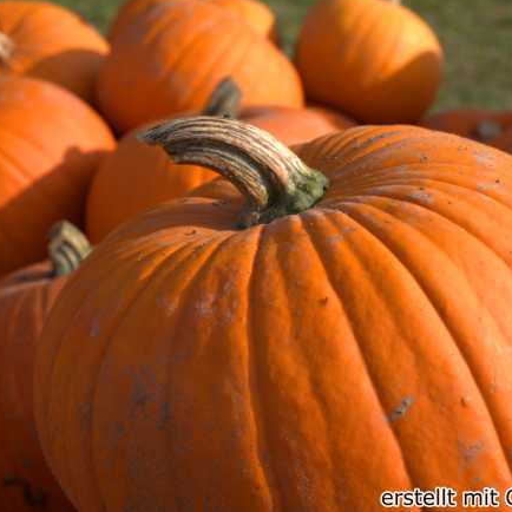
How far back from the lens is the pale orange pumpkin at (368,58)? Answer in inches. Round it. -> Roughly 48 in.
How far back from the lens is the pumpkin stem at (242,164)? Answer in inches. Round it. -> Roughly 26 in.
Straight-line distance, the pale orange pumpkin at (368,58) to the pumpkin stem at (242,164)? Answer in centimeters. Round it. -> Roughly 58 cm.
